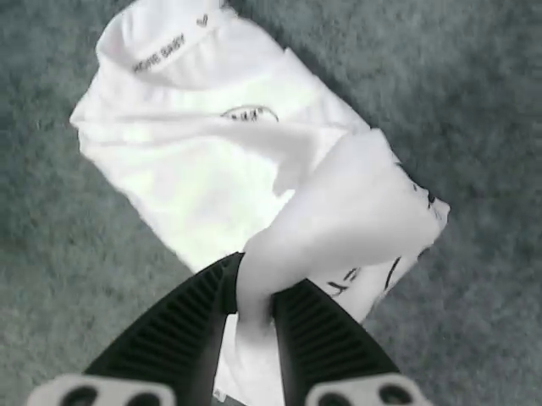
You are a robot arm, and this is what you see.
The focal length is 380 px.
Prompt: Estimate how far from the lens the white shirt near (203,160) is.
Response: 7.6 inches.

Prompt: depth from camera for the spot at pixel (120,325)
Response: 9.3 inches.

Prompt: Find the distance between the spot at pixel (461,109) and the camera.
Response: 8.0 inches.

